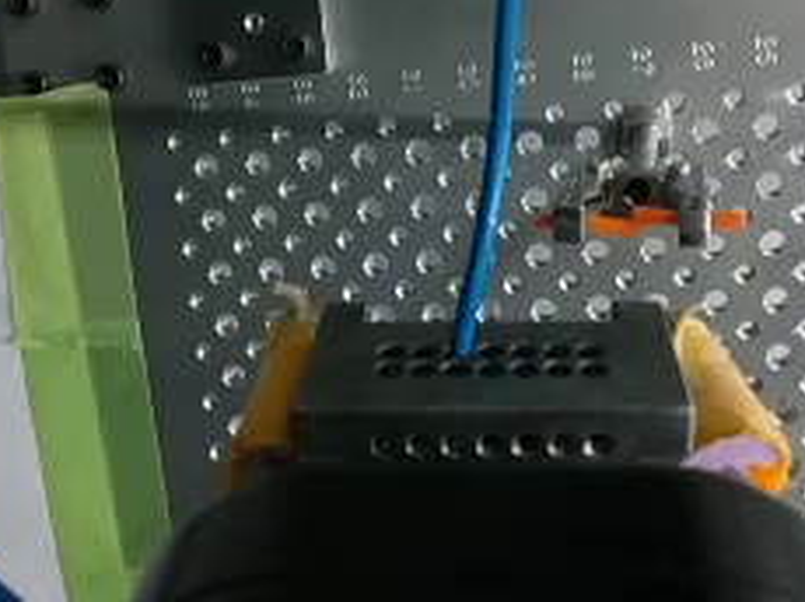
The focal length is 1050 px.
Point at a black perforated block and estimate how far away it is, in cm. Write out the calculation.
Pixel: (491, 393)
Edges: (302, 383), (680, 383)
Apparent span = 680 − 302 = 378 px
Physical span ≈ 3.9 cm
Depth = focal length × physical span / apparent span = 1050 × 3.9 / 378 = 10.8 cm
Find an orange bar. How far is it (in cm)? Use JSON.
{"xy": [638, 222], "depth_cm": 20.6}
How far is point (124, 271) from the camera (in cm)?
39.8
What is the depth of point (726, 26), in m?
0.348
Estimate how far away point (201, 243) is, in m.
0.391
